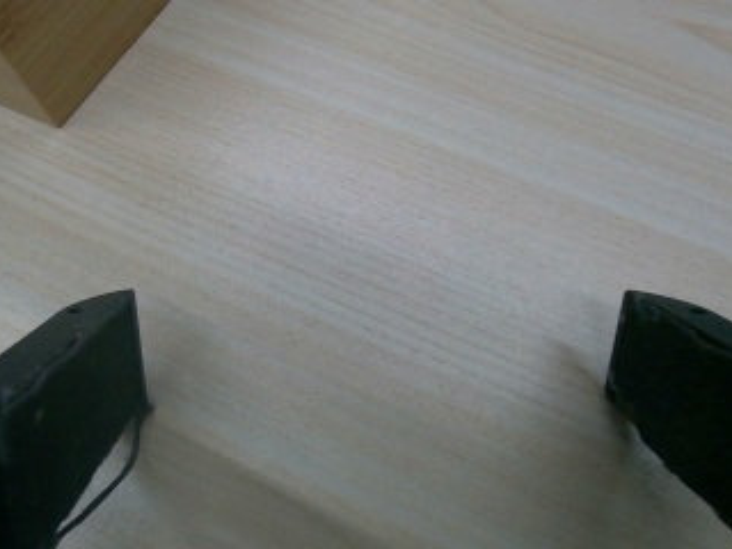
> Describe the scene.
A pale surface with a wood-grain pattern fills most of the view. Two dark gripper fingers reach in from the left and right edges, with nothing held between them. Part of a brown wooden object shows in the top left corner.
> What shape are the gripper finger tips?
Blocky with a slightly curved top
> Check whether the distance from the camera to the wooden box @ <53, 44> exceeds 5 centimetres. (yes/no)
yes
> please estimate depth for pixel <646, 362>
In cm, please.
Approximately 8.0 centimetres.
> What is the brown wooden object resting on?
The brown wooden object is on the pale wood-grain surface.
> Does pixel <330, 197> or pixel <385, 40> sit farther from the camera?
Pixel <385, 40> is the more distant one.
